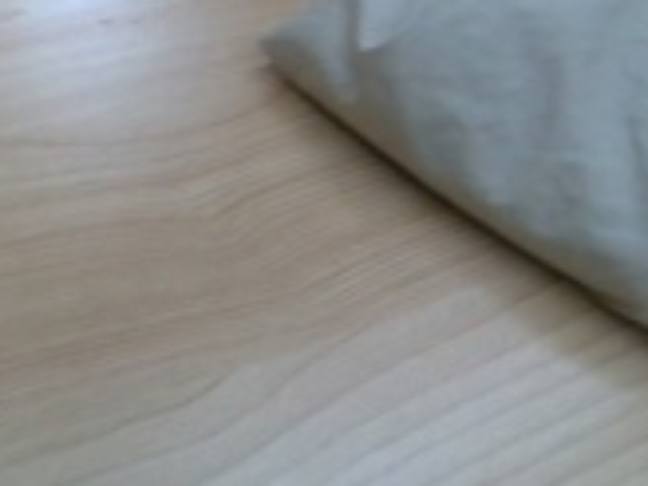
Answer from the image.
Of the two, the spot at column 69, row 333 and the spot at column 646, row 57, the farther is the spot at column 646, row 57.
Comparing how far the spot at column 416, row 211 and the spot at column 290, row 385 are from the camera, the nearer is the spot at column 290, row 385.
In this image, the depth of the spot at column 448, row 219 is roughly 257 mm.
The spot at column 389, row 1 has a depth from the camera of 257 mm.
